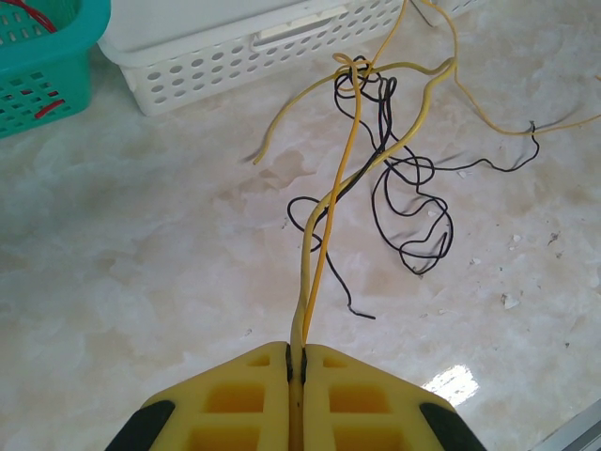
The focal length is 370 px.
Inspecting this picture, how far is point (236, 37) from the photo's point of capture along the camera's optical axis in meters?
0.223

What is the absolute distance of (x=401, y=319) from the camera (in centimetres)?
28.5

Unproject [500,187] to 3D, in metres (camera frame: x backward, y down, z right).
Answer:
(-0.331, -0.037, 0.186)

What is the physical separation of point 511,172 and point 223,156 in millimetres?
260

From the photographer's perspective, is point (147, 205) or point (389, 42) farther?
point (389, 42)

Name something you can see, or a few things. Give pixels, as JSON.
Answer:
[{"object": "small knot", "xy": [362, 76]}]

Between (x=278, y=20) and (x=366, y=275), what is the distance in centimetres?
18.9

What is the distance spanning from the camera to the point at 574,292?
0.319 m

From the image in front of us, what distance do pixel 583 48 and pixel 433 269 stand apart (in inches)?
12.47

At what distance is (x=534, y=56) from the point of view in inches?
14.90

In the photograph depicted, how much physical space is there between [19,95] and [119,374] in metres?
0.180

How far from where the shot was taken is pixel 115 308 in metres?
0.249

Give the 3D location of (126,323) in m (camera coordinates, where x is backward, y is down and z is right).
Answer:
(-0.248, 0.064, -0.113)

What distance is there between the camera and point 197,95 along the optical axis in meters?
0.285

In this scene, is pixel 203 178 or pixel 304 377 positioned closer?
pixel 304 377

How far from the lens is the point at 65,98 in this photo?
239 millimetres

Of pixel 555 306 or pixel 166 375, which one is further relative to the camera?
pixel 555 306

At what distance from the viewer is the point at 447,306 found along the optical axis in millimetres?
294
